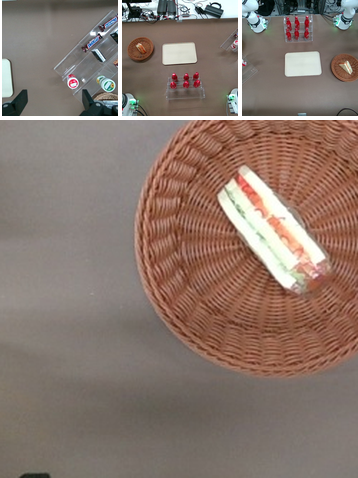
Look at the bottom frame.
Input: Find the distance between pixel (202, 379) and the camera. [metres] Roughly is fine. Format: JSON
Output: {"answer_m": 0.67}
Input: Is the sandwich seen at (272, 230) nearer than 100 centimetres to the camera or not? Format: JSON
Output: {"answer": true}
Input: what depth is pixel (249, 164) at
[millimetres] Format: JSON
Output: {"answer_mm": 594}
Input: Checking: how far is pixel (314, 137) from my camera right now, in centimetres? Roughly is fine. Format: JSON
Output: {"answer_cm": 57}
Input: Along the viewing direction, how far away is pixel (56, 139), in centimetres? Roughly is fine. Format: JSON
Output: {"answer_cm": 63}
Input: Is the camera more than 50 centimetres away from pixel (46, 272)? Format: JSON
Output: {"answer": true}
